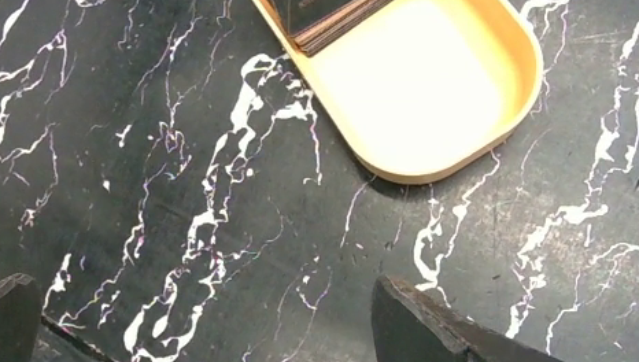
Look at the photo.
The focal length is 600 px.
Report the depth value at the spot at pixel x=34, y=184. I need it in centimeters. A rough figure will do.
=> I'd say 39 cm.
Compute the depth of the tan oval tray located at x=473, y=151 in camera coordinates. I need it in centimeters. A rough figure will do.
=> Estimated at 30 cm.
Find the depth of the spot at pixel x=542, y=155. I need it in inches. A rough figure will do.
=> About 13 in from the camera.
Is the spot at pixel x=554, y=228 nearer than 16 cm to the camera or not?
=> no
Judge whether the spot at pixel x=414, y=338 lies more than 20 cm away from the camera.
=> no
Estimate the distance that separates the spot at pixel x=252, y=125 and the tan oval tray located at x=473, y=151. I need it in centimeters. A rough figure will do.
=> My estimate is 13 cm.
